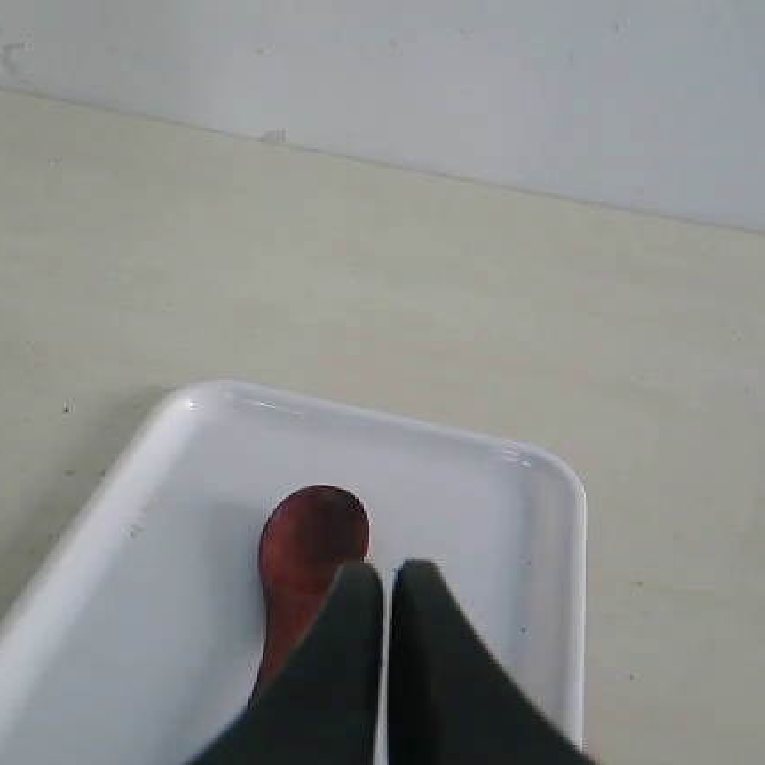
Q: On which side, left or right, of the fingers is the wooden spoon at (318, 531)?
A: Left
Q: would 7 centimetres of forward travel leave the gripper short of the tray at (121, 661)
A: Yes
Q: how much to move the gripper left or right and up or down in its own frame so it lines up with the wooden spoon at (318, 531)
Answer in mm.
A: 29 millimetres to the left, 102 millimetres down
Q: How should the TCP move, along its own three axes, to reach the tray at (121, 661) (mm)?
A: 96 millimetres to the left, 128 millimetres down, 159 millimetres forward
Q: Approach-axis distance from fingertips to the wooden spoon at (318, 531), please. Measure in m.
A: Approximately 0.204 metres
